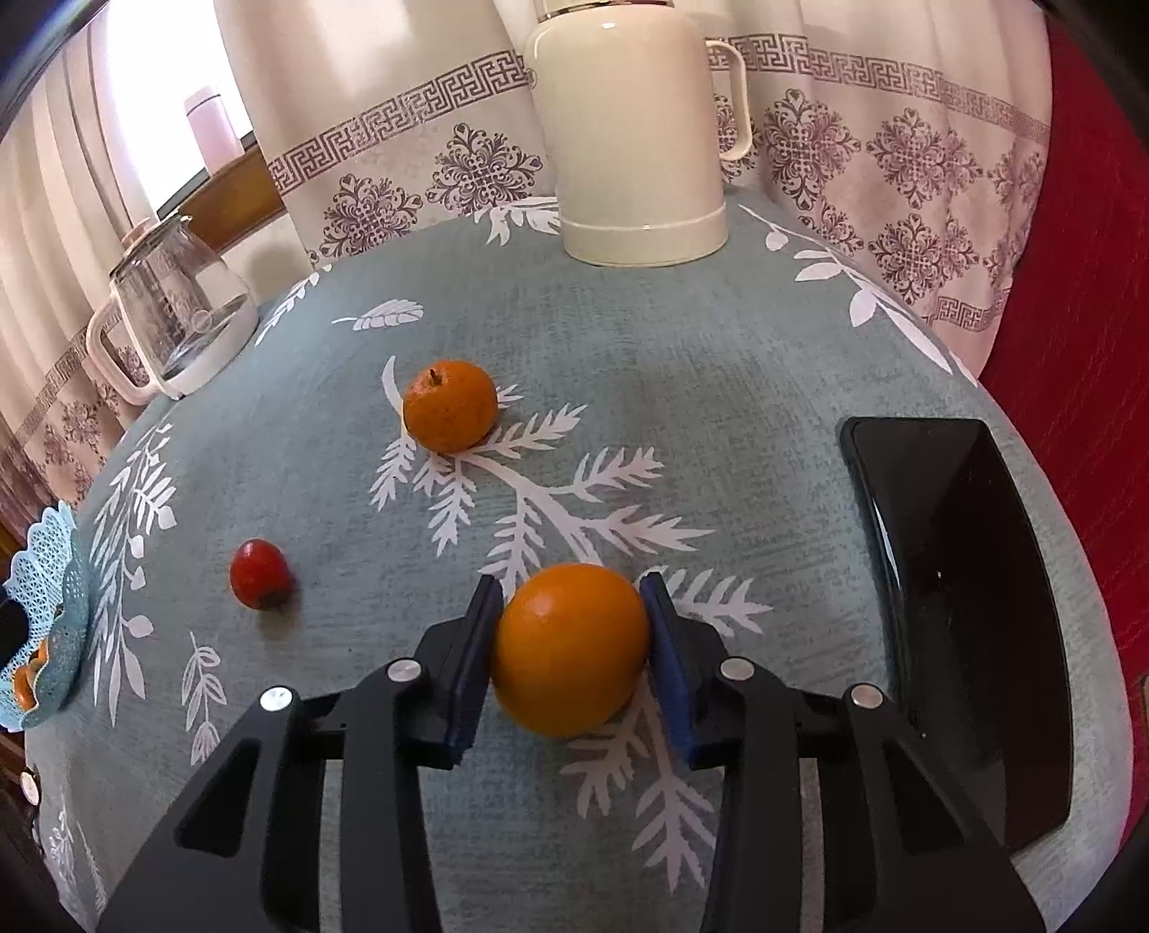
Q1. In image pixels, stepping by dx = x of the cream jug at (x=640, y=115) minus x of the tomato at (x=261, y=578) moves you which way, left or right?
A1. right

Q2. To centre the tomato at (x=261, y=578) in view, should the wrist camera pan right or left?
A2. left

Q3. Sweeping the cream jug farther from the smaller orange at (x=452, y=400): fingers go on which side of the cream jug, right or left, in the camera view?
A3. left

